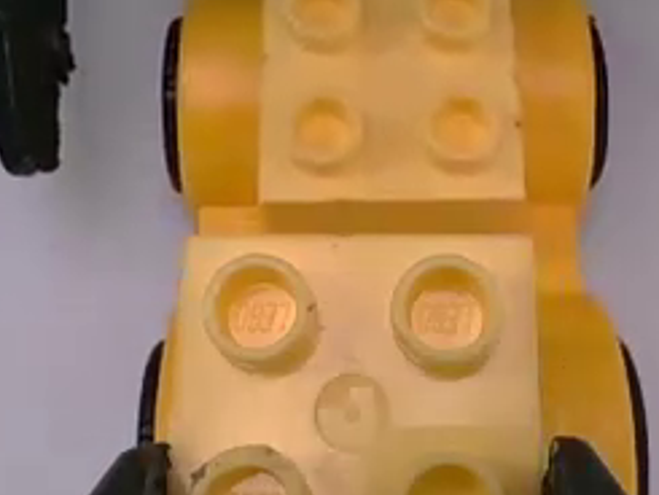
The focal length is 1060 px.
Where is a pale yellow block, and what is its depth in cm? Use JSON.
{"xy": [388, 79], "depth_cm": 12.9}
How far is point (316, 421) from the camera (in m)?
0.09
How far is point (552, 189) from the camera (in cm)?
14.1
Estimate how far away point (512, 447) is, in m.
0.09
